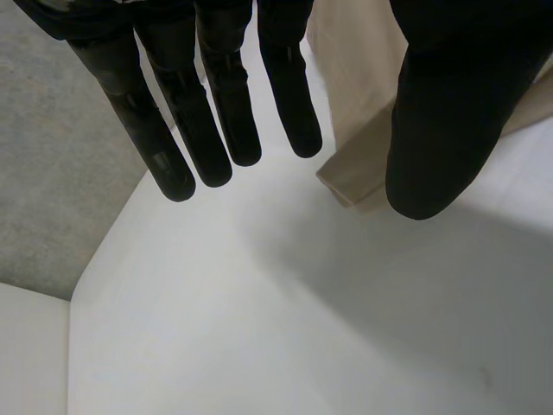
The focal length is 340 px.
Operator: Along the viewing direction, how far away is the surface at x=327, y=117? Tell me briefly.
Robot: Around 262 millimeters.
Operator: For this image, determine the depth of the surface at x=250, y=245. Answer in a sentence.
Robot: The depth is 258 millimeters.
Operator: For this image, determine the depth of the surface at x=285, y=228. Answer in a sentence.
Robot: I'd say 235 millimeters.
